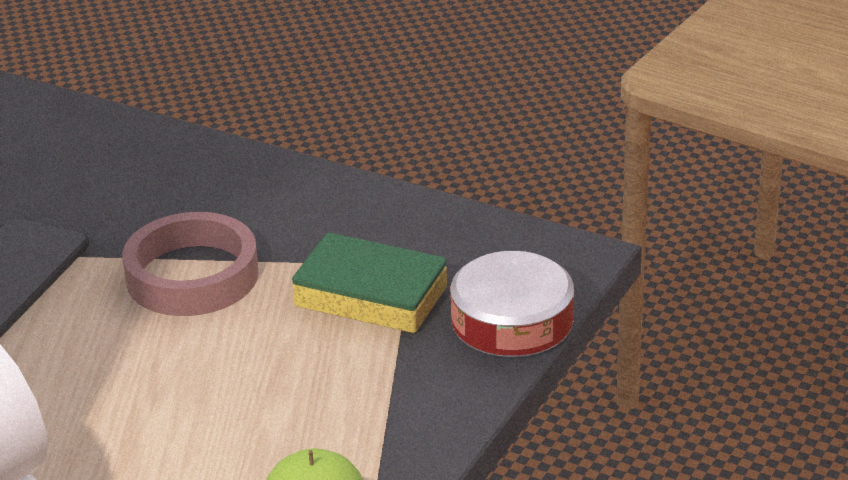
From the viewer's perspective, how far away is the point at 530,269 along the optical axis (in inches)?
52.87

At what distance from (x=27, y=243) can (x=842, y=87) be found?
1.037 m

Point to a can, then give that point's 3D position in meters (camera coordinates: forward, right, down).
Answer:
(512, 304), at (1.310, 0.060, 0.044)

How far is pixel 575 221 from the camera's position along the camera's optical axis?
2.738 m

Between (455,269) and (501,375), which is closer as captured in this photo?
(501,375)

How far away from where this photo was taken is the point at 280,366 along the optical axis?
1316mm

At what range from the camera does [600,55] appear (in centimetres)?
312.3

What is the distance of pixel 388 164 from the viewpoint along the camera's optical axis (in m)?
2.875

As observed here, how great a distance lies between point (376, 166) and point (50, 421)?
1.622 m

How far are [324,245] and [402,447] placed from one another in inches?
7.88

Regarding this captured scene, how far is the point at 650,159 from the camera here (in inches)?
112.78

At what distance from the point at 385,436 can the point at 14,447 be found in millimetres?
261

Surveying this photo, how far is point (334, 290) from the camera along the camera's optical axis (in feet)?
4.417

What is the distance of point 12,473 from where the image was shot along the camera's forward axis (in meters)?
1.110

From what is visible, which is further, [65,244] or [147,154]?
[147,154]

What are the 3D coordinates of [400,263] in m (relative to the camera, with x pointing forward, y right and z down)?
(1.367, -0.017, 0.017)

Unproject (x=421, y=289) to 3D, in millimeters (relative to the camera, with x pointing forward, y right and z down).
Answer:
(1340, -2, 34)

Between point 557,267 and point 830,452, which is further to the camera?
point 830,452
